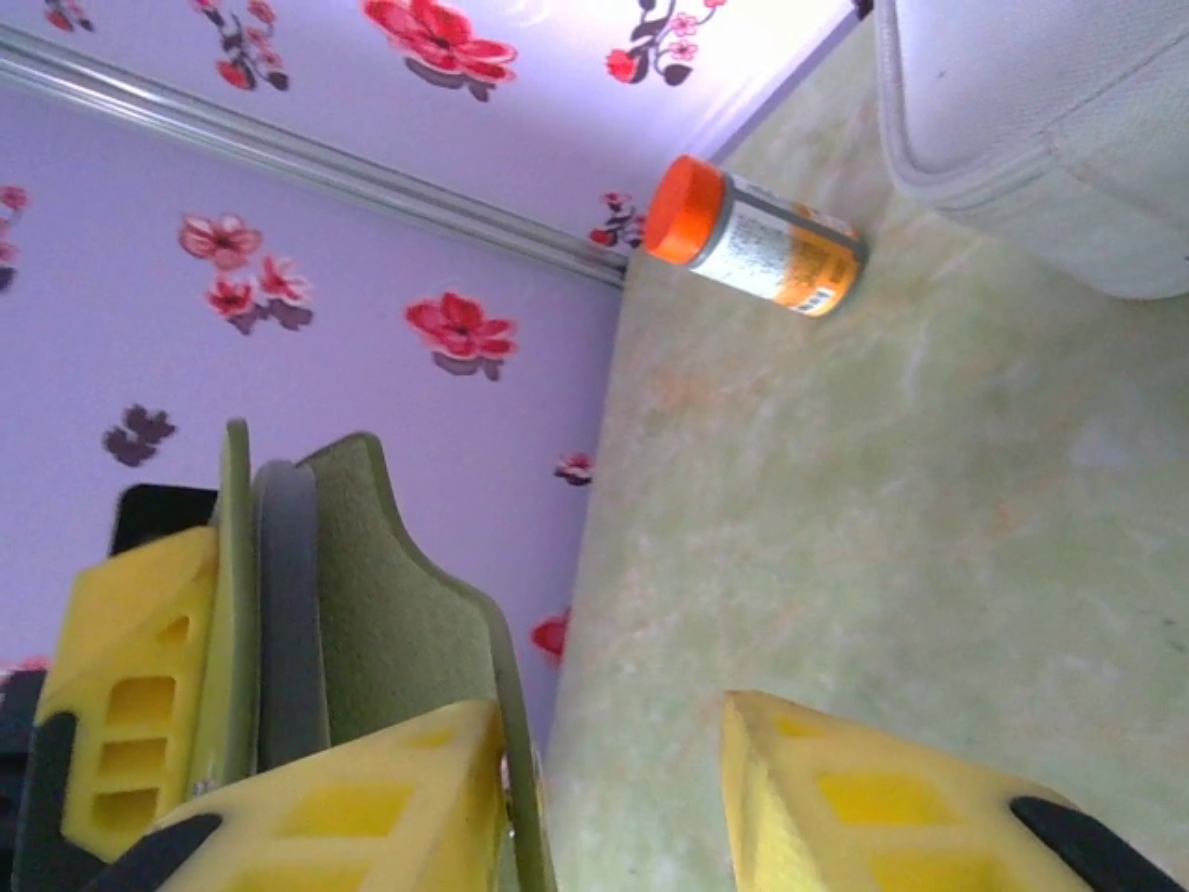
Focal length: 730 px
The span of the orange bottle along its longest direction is 4 in.
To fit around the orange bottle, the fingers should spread 2 in.
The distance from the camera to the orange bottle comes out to 14 in.
